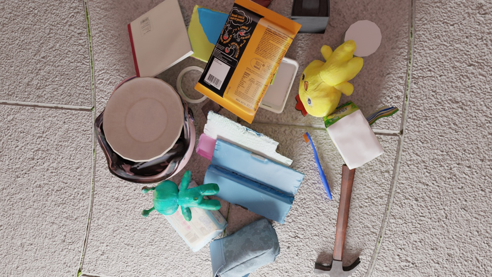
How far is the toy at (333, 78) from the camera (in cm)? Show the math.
Edges: (355, 44), (302, 113)
True size parallel to the image plane ≈ 19.4 cm
Size in the image = √((355 - 302)² + (113 - 44)²) = 87 px
Focal length ≈ 350 px
Depth = focal length · true size / size in the image = 350 · 19.4 / 87 = 78.0 cm
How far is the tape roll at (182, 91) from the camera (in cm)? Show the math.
Edges: (192, 65), (192, 103)
True size parallel to the image plane ≈ 9.5 cm
Size in the image = 103 - 65 = 38 px
Depth = focal length · true size / size in the image = 350 · 9.5 / 38 = 87.5 cm
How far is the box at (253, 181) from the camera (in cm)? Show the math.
Edges: (209, 164), (293, 199)
True size parallel to the image plane ≈ 22.5 cm
Size in the image = √((293 - 209)² + (199 - 164)²) = 91 px
Depth = focal length · true size / size in the image = 350 · 22.5 / 91 = 86.5 cm
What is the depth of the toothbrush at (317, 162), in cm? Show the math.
Edges: (305, 132), (332, 197)
True size parallel to the image plane ≈ 17.6 cm
Size in the image = √((332 - 305)² + (197 - 132)²) = 70 px
Depth = focal length · true size / size in the image = 350 · 17.6 / 70 = 88.0 cm
